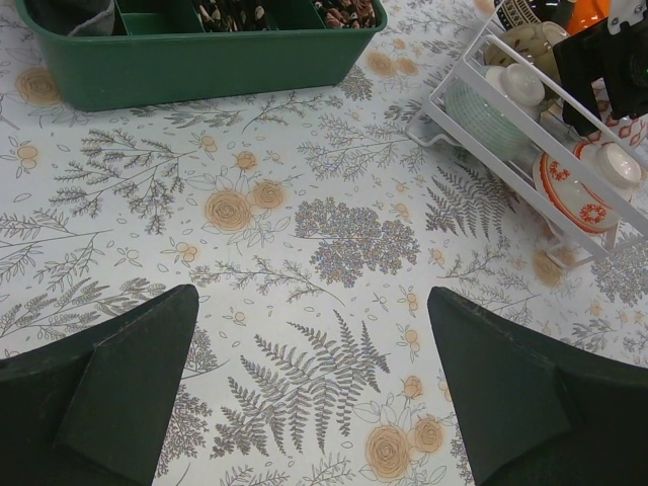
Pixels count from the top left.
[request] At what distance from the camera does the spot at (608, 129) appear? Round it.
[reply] It's 39 centimetres away.
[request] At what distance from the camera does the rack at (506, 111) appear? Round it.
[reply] It's 39 centimetres away.
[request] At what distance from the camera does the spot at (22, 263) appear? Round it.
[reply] It's 27 centimetres away.
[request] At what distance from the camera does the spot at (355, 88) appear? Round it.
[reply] It's 46 centimetres away.
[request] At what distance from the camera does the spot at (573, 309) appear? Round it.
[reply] It's 45 centimetres away.
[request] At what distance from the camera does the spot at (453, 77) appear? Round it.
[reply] It's 42 centimetres away.
